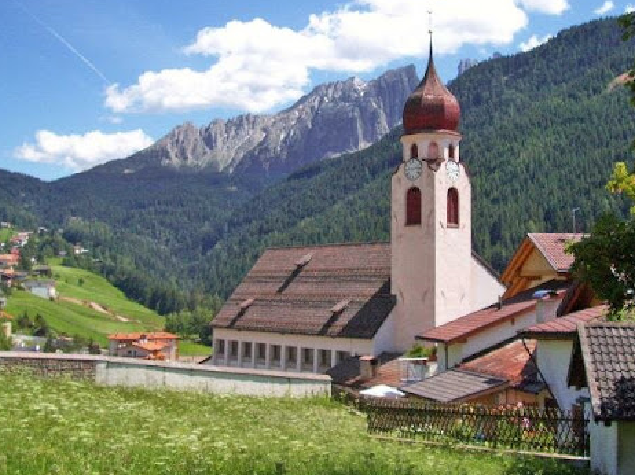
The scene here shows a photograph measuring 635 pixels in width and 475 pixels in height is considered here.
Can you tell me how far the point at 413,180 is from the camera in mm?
44038

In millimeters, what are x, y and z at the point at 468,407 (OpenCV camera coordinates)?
(3232, 3642, 18876)

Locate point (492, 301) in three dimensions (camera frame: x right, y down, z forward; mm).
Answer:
(9066, 3307, 45274)

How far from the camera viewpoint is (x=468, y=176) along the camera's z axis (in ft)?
145

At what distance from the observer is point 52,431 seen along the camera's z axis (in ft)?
36.6

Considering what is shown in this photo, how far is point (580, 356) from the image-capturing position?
16.4m

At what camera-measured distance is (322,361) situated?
4594cm

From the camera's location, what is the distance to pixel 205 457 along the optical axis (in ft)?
33.5

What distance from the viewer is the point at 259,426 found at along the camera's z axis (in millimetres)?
15916

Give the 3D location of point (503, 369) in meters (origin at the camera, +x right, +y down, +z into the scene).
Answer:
(5.50, 3.92, 25.90)

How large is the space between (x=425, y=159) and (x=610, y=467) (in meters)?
30.1

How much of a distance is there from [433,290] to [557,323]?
19.3 metres

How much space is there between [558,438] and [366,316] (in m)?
27.2

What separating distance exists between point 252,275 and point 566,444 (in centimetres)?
4221

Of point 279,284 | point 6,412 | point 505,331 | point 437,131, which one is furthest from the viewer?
point 279,284

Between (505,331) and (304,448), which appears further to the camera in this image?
(505,331)

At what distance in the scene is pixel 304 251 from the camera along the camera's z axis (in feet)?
183

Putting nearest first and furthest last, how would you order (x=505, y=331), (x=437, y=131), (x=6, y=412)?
(x=6, y=412) < (x=505, y=331) < (x=437, y=131)

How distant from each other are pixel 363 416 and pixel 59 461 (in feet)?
51.0

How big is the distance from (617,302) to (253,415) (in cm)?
989

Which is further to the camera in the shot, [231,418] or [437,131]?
[437,131]

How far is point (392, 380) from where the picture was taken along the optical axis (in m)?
36.4
